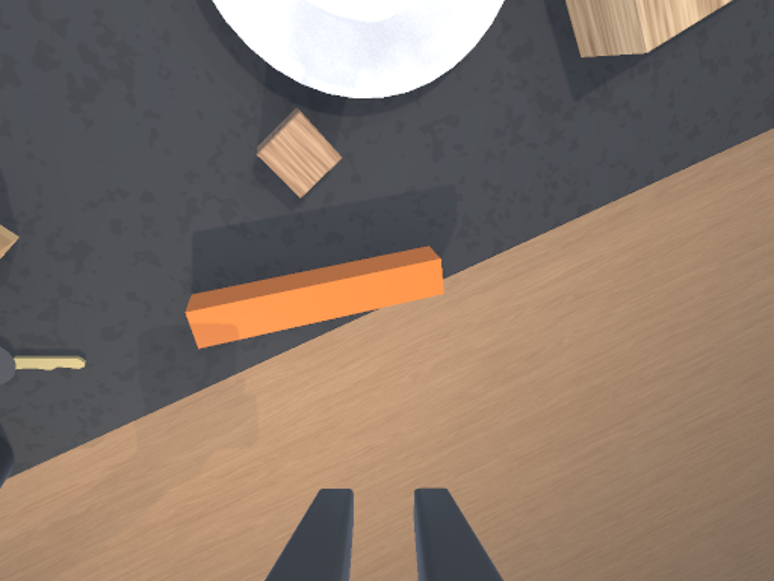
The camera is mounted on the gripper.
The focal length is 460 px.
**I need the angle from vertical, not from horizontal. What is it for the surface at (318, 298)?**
90 degrees

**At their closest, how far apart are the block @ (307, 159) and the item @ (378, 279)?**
4.8 centimetres

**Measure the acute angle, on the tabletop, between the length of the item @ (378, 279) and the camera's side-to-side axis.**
7 degrees

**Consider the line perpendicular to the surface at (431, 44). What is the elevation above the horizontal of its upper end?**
62 degrees

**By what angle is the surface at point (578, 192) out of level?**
0 degrees

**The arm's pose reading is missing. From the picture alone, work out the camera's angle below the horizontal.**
62 degrees

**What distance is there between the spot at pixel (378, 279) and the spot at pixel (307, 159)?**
7.4 centimetres

